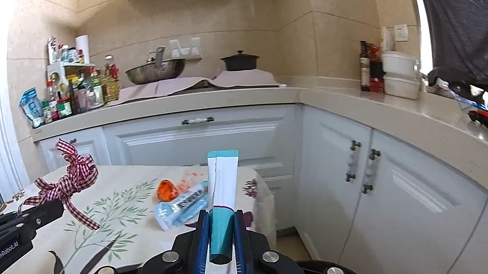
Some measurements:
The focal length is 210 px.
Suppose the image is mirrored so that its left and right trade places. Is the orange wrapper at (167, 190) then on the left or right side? Right
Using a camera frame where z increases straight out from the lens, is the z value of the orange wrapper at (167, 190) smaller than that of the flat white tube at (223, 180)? No
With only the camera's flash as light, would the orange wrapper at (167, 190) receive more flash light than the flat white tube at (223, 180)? No
